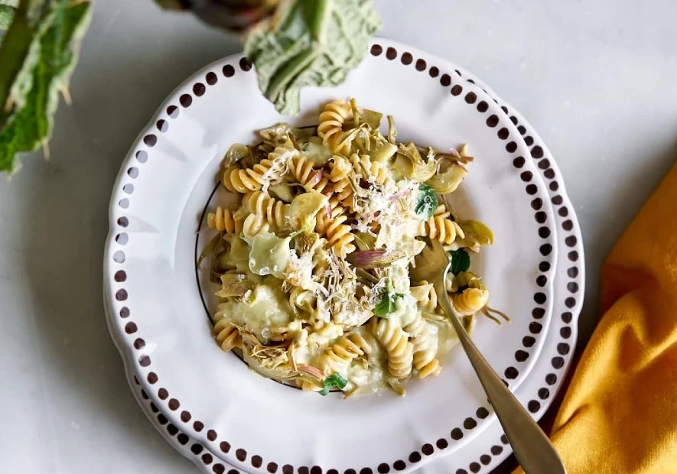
Input: Give the depth of the sliced artichoke at (374, 258) relative to the camera. Give it in cm. A rough figure will do.
Output: About 51 cm
Input: What is the length of the sliced artichoke at (374, 258) at its widest or tallest, whichever is longer in cm? A rough figure will do.
Output: About 3 cm
Input: How wide is the sliced artichoke at (374, 258), so I know how far to open the claw in cm? A rough figure will do.
Output: About 1 cm
